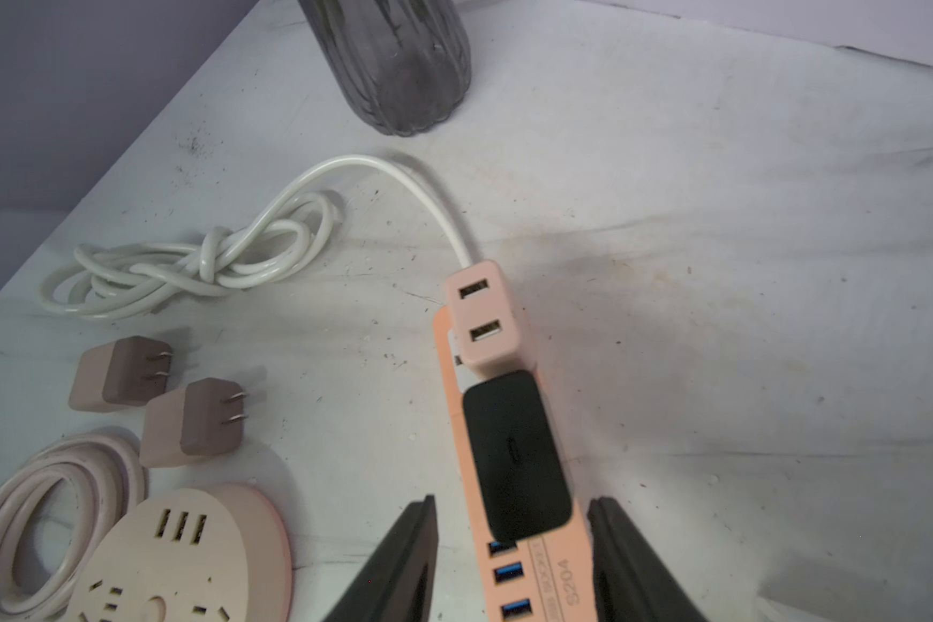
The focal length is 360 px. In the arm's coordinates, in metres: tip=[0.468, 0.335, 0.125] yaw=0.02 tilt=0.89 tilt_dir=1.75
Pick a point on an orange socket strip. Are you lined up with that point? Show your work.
Orange socket strip: pixel (555, 556)
Where the gripper would land if lowered straight down: (522, 514)
Error right in the picture: about 0.007 m
Error up in the picture: about -0.018 m
Picture right, in the arm's axes = (cos(yaw), sin(yaw)) = (cos(0.02), sin(0.02)) = (1.000, 0.020)
Picture up, in the arm's axes = (-sin(yaw), cos(yaw)) = (-0.020, 1.000)
Move = error right * picture right + error up * picture up = 0.007 * (1.000, 0.020) + (-0.018) * (-0.020, 1.000) = (0.007, -0.018) m
Target = tip + move = (0.468, 0.335) + (0.007, -0.018) = (0.475, 0.317) m
Length of the move = sqrt(0.007^2 + (-0.018)^2) = 0.019 m
Lined up (within 0.02 m)? 0.019 < 0.02, so yes
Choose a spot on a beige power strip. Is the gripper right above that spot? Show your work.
Beige power strip: pixel (187, 574)
Where the gripper would land if lowered straight down: (522, 514)
Error right in the picture: about -0.179 m
Error up in the picture: about -0.033 m
Picture right, in the arm's axes = (cos(yaw), sin(yaw)) = (cos(0.02), sin(0.02)) = (1.000, 0.020)
Picture up, in the arm's axes = (-sin(yaw), cos(yaw)) = (-0.020, 1.000)
Move = error right * picture right + error up * picture up = -0.179 * (1.000, 0.020) + (-0.033) * (-0.020, 1.000) = (-0.178, -0.037) m
Target = tip + move = (0.468, 0.335) + (-0.178, -0.037) = (0.290, 0.298) m
Length of the move = sqrt((-0.178)^2 + (-0.037)^2) = 0.182 m
Lined up (within 0.02 m)? 0.182 >= 0.02, so no
